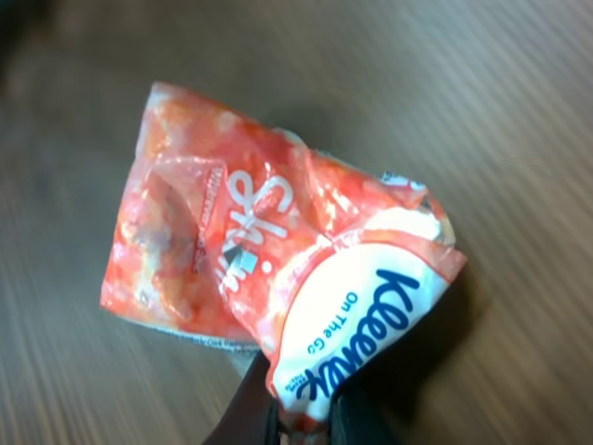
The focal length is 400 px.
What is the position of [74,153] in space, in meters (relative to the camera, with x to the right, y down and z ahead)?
(-0.082, -0.025, 0.150)

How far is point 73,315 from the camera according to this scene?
0.144 metres

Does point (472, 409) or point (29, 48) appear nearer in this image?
point (472, 409)

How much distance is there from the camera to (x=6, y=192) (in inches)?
6.57

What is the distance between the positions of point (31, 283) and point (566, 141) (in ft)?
0.589

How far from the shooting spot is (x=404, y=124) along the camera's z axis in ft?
0.319

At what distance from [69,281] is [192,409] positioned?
67 millimetres

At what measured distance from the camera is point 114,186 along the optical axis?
5.48 inches

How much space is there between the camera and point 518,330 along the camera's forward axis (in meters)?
0.084

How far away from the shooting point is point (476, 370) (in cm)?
8.7

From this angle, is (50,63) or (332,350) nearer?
(332,350)

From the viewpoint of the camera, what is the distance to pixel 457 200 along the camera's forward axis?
9.1 centimetres

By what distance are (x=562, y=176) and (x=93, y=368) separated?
0.150 metres

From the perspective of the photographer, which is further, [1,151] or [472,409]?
[1,151]

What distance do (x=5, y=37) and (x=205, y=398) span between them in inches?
6.87

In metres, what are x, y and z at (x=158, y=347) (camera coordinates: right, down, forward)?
(-0.043, 0.039, 0.126)

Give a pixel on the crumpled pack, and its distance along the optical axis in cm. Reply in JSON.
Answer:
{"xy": [248, 247], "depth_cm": 7.9}

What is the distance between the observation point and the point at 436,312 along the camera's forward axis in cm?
9.1
